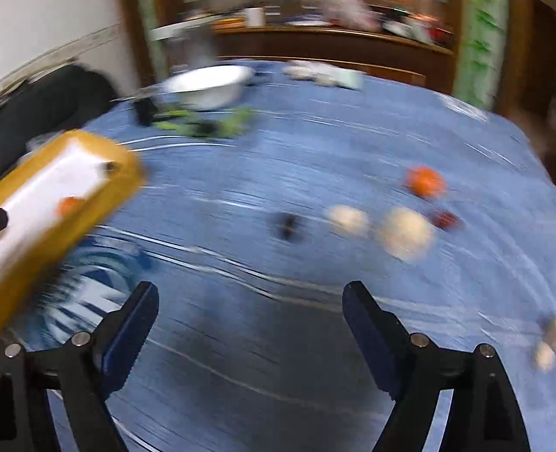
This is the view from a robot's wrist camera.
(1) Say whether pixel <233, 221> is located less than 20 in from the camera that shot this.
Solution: yes
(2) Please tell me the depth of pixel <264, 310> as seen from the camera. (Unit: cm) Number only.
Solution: 18.6
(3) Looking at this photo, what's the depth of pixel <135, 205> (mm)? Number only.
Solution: 266
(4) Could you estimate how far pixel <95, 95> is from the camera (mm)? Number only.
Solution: 935
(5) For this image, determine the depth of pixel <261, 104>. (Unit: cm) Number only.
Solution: 42.6
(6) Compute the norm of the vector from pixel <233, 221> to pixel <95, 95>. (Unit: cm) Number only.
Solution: 123.4
